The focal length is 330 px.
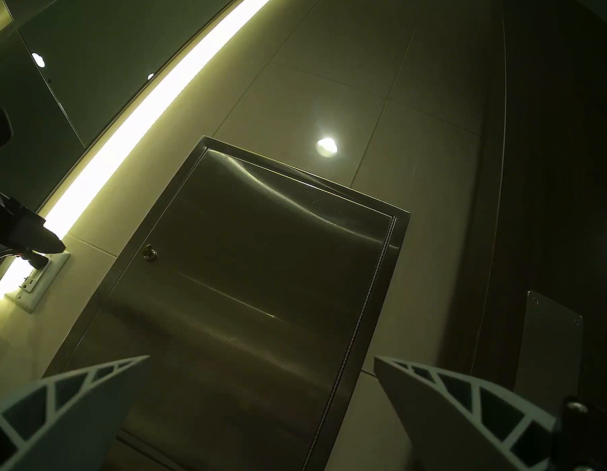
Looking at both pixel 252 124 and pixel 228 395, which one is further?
pixel 252 124

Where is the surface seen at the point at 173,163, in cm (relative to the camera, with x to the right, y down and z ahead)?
(-25.4, -14.6, 63.4)

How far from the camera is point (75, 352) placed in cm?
43.5

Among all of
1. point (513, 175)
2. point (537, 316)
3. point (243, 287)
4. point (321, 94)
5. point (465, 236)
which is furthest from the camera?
point (321, 94)

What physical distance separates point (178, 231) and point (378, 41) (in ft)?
2.50

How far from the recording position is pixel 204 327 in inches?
18.93

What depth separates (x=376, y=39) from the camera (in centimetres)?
91.2

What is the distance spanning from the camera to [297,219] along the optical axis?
1.947 feet

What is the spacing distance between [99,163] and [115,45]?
360mm

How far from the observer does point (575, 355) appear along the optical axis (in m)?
0.28

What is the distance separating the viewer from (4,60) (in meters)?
0.73

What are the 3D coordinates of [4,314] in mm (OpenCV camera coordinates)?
(-505, 126, 451)

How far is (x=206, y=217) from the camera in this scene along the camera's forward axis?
1.885ft

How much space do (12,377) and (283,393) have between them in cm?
43.4

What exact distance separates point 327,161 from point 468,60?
0.60m

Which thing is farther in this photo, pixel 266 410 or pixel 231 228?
pixel 231 228

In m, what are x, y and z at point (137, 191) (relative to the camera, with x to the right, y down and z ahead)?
(-0.312, -0.088, 0.594)

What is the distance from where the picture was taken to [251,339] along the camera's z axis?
48.2 cm

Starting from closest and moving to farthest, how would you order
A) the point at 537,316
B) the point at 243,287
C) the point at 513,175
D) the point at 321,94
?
the point at 537,316 < the point at 513,175 < the point at 243,287 < the point at 321,94

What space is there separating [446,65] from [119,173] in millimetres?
863

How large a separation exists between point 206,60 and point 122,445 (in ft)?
2.77

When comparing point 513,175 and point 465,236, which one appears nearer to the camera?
point 513,175

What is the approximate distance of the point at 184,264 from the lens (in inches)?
20.72
